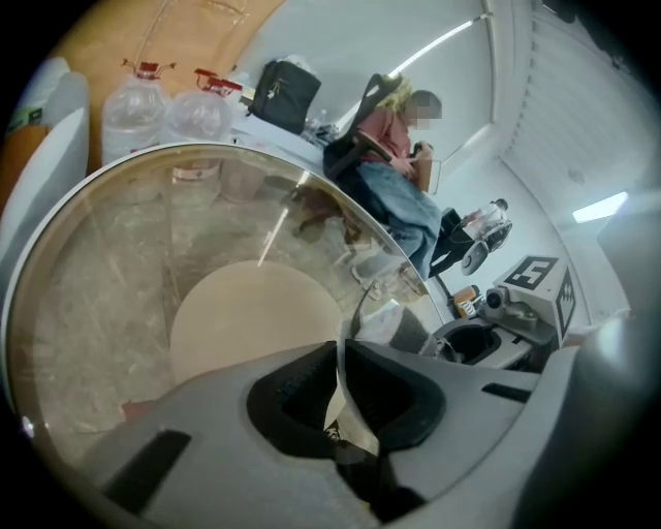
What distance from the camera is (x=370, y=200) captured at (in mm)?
779

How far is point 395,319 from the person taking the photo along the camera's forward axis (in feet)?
0.36

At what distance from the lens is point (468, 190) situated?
7.509 feet

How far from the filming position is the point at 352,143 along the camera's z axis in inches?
29.22

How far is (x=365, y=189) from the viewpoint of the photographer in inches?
30.17

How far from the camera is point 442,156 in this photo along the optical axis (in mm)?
1786

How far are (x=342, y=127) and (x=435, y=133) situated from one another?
129.7 cm

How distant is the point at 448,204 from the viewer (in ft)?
8.20

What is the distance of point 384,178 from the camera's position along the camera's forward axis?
0.73 meters

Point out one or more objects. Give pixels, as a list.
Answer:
- plate [344,355]
- seated person [398,155]

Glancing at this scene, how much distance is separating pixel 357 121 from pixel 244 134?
645 millimetres

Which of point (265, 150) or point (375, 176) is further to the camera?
point (375, 176)

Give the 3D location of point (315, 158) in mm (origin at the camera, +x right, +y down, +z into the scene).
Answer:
(-155, -791, 1021)

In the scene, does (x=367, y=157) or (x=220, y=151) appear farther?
(x=367, y=157)

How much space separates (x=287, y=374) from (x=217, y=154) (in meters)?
0.29

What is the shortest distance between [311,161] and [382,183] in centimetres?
61.2

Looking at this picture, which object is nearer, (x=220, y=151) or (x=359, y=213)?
(x=220, y=151)

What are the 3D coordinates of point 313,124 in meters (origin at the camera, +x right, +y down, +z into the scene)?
(-0.152, -0.930, 0.819)
